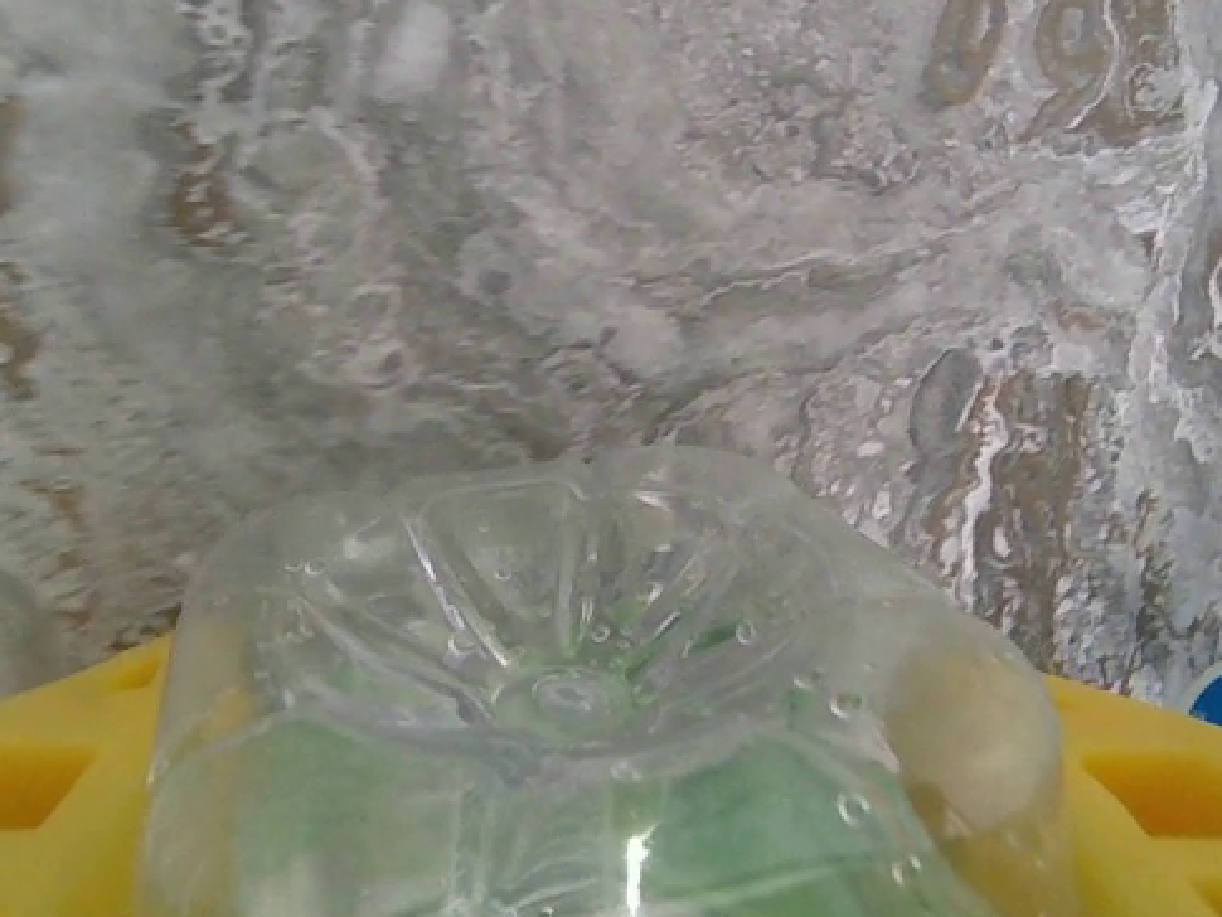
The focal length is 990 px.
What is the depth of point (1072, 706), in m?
0.075
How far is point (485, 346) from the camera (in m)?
0.105
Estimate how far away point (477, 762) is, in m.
0.062
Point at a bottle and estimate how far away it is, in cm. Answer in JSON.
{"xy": [563, 744], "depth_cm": 6.6}
